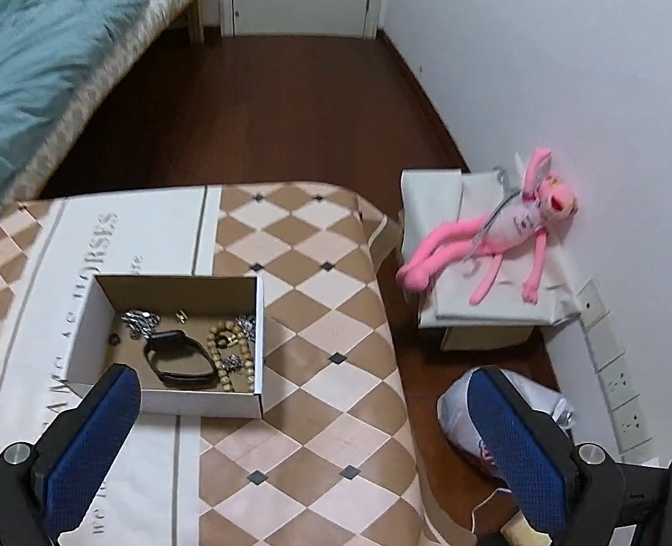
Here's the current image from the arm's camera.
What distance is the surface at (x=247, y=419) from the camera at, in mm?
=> 357 mm
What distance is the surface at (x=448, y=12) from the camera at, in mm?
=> 1205 mm
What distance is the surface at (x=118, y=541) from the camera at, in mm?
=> 260 mm
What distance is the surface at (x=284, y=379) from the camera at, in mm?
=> 388 mm
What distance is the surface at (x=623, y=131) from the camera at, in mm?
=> 559 mm
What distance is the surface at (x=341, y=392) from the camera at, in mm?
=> 384 mm
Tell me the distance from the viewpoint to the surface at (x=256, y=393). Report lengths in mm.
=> 303 mm
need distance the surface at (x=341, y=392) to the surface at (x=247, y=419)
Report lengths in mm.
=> 96 mm
